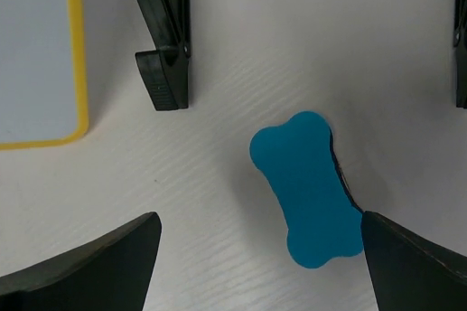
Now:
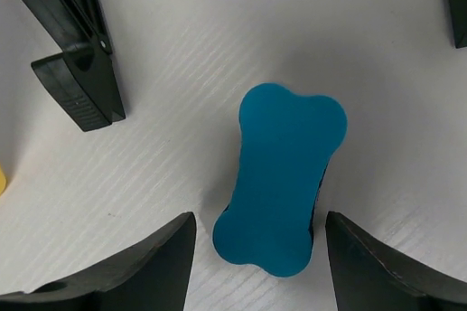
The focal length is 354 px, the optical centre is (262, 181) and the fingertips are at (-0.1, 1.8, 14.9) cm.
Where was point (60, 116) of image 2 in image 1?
[142, 94]
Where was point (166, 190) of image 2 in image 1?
[205, 170]
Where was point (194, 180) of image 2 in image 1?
[228, 167]
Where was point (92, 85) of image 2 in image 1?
[172, 78]
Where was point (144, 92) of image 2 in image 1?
[206, 91]
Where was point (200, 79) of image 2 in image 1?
[252, 90]
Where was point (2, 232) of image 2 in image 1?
[70, 174]
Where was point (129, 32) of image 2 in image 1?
[206, 43]
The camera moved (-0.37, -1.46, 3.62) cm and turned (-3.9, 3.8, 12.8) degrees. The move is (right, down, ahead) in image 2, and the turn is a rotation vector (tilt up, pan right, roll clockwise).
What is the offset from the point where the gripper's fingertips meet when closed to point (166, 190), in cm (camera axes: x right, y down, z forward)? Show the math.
Same point in image 1: (205, 170)
Lens distortion: small
Without the rotation = (205, 170) rotated by (3.9, -3.8, -12.8) degrees = (177, 161)
Parallax in y = 161 - 190 = -29 px
Pixels from centre = 161 - 181 = -20 px
Depth = (focal length * move down - pixels from centre * move ahead) / parallax = (354 * (-1.46) - (-20) * 3.62) / (-29) = (-516.84 - (-72.4)) / (-29) = -444.44 / (-29) = 15.3 cm
Right of the camera = (x - centre x) * depth / focal length = (166 - 262) * 15.3 / 354 = -4.1 cm
Down from the camera = (y - centre y) * depth / focal length = (190 - 181) * 15.3 / 354 = 0.4 cm
Offset = (right, down, depth) - fingertips = (-4.1, 0.4, 15.3) - (-0.1, 1.8, 14.9) = (-4.0, -1.4, 0.4) cm
Between the fingers? maybe
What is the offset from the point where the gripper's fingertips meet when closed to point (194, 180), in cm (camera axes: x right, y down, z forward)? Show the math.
Same point in image 1: (228, 167)
Lens distortion: small
Without the rotation = (228, 167) rotated by (3.9, -3.8, -12.8) degrees = (199, 153)
Parallax in y = 153 - 180 = -27 px
Pixels from centre = 153 - 181 = -28 px
Depth = (focal length * move down - pixels from centre * move ahead) / parallax = (354 * (-1.46) - (-28) * 3.62) / (-27) = (-516.84 - (-101.36)) / (-27) = -415.48 / (-27) = 15.4 cm
Right of the camera = (x - centre x) * depth / focal length = (194 - 262) * 15.4 / 354 = -3.0 cm
Down from the camera = (y - centre y) * depth / focal length = (180 - 181) * 15.4 / 354 = 0.0 cm
Offset = (right, down, depth) - fingertips = (-3.0, 0.0, 15.4) - (-0.1, 1.8, 14.9) = (-2.9, -1.8, 0.5) cm
Between the fingers? no
